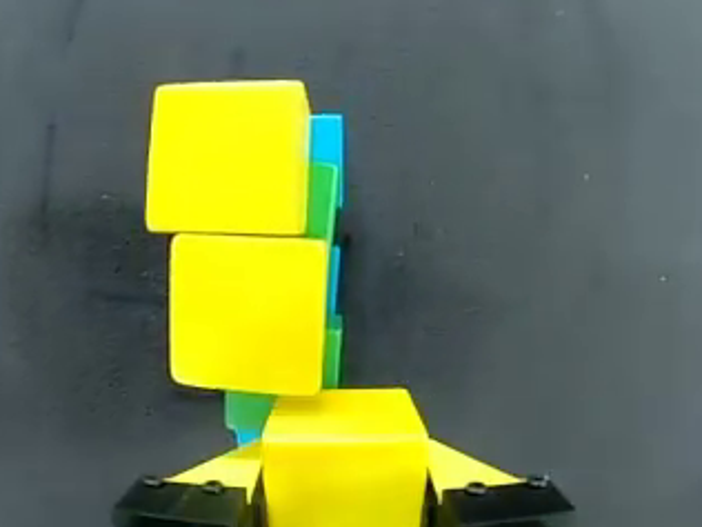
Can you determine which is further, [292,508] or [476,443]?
[476,443]

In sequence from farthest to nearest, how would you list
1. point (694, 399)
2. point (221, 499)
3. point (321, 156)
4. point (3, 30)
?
point (694, 399) → point (3, 30) → point (321, 156) → point (221, 499)

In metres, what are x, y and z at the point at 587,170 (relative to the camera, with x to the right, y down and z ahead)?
(0.101, -0.040, 0.179)

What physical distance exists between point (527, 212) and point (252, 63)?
125 millimetres

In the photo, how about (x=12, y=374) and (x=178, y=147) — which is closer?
(x=178, y=147)

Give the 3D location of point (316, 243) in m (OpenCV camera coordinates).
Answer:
(-0.007, -0.004, 0.088)

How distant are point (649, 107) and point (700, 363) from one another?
13.0cm

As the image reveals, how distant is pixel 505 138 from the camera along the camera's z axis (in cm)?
17.7

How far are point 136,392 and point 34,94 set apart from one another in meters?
0.14

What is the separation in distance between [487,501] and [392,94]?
14.9 cm

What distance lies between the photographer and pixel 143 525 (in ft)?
0.21

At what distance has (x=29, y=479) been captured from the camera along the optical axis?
6.85 inches

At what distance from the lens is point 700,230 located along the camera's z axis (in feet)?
0.60

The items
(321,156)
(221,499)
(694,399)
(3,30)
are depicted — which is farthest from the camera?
(694,399)

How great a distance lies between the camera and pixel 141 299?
17.4cm

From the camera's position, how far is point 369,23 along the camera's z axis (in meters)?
0.17

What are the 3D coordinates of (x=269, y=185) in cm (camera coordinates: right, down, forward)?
(-1.5, -1.5, 8.7)

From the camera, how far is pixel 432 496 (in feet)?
0.26

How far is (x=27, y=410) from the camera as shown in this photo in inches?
6.80

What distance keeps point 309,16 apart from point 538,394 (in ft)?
0.60

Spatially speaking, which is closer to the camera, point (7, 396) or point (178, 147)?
point (178, 147)

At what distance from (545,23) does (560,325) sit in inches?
5.23

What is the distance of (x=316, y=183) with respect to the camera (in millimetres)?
116
